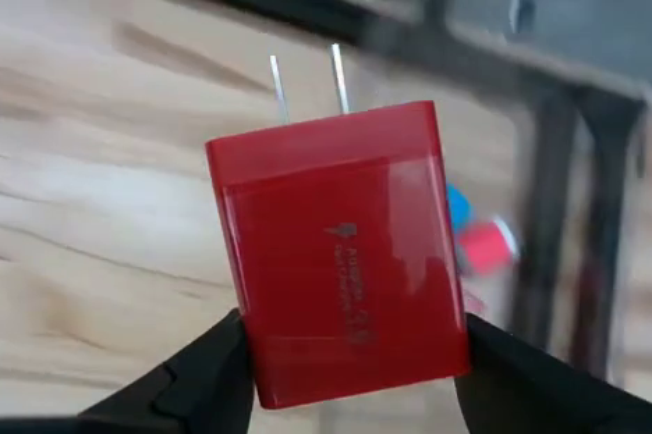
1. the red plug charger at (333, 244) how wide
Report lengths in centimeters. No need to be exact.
4
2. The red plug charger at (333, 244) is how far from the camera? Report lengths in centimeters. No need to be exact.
9
